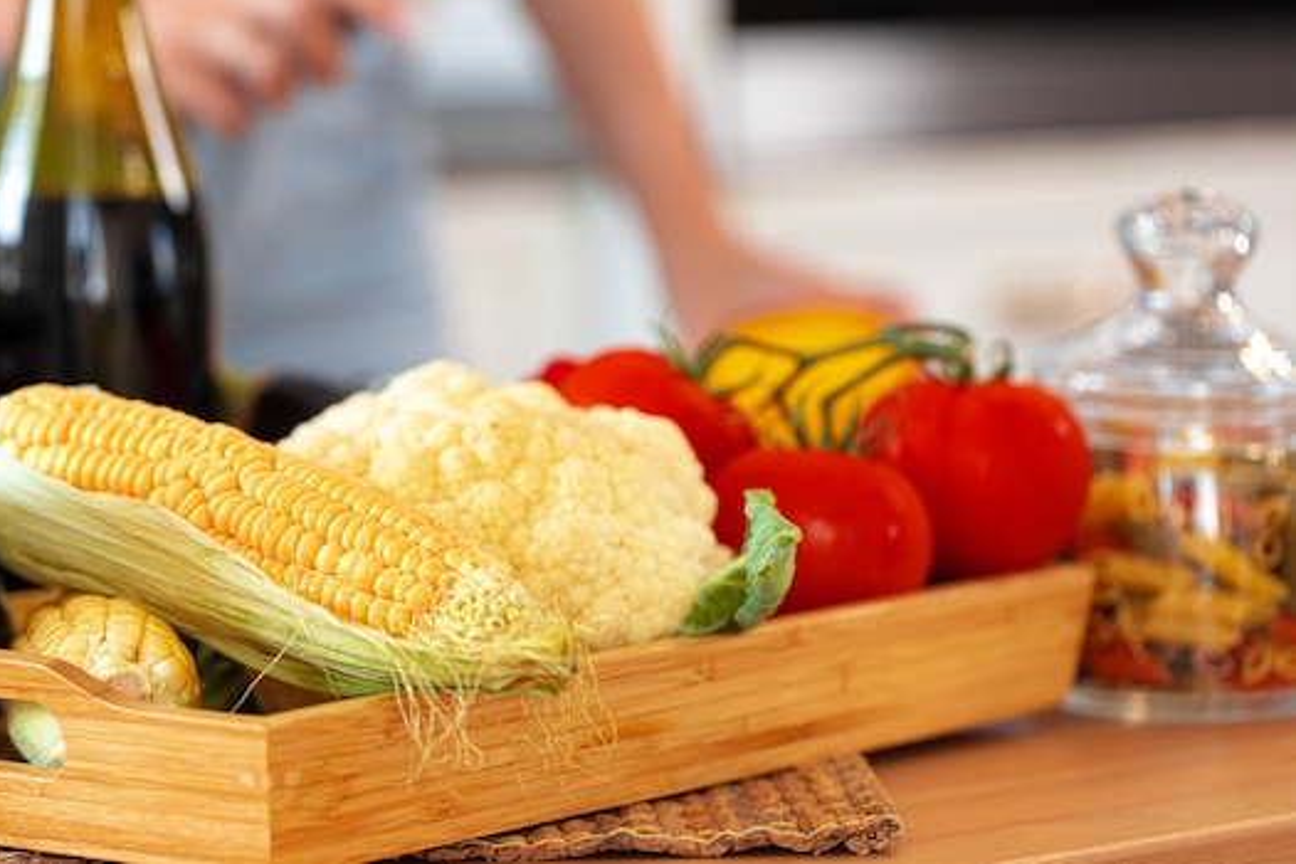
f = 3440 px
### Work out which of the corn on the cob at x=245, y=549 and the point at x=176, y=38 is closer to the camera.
Closer: the corn on the cob at x=245, y=549

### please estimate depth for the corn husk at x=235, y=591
It's roughly 939 mm from the lens.

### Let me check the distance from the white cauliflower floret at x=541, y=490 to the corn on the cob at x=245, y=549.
Around 96 mm, point to point.

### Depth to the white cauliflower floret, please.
Roughly 985 mm from the viewpoint.

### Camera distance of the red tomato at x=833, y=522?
Depth: 1033 mm.

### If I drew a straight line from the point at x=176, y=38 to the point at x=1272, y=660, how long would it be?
577 mm

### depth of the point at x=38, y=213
The point at x=38, y=213 sits about 1183 mm away.

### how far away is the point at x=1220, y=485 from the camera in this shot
Around 1105 mm.

